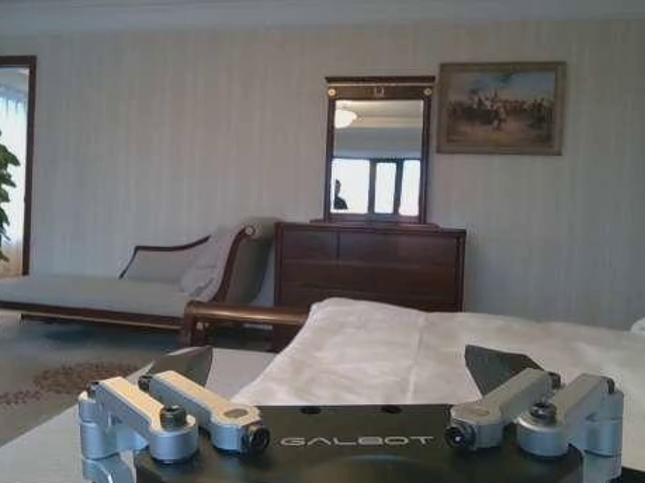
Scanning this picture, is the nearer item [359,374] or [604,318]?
[359,374]

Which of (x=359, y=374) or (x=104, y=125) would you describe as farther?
(x=104, y=125)

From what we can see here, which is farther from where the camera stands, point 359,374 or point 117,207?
point 117,207

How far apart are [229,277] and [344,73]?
1.620 meters

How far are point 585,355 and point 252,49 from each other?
3.252 m

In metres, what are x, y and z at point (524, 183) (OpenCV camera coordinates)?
(1.314, -0.381, 3.621)

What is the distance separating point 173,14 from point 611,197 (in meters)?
3.247

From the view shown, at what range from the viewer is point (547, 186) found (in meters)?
3.598

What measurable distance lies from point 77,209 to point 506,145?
311.0cm

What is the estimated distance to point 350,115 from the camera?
3.755 m

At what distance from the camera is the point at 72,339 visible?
11.883 ft

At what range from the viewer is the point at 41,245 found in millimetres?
4185

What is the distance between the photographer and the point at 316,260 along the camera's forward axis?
133.86 inches

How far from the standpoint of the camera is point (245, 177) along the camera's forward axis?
12.857 ft

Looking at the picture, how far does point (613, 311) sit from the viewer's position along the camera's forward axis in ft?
11.665

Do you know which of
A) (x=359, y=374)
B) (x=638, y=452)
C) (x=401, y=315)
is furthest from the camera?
(x=401, y=315)

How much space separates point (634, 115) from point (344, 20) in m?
1.966

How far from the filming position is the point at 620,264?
3.540 meters

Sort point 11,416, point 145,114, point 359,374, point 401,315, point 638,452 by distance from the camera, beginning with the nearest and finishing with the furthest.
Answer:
point 638,452 → point 359,374 → point 401,315 → point 11,416 → point 145,114

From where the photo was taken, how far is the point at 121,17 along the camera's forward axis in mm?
4015

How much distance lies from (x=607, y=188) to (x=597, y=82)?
2.238ft

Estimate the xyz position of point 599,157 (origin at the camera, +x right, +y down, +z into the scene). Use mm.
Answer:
(1760, -534, 3541)

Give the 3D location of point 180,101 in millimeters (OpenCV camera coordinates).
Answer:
(-1027, -1014, 3970)
